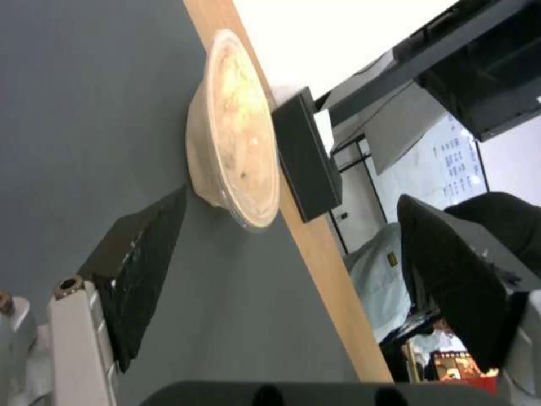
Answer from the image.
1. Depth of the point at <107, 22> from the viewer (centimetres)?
27.6cm.
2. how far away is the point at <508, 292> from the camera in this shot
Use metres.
0.074m.
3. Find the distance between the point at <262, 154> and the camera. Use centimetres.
38.9cm.
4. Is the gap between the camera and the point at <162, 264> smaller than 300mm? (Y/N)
Y.
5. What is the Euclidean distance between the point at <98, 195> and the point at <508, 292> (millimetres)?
252mm.
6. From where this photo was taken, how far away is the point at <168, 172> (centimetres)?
29.4cm.
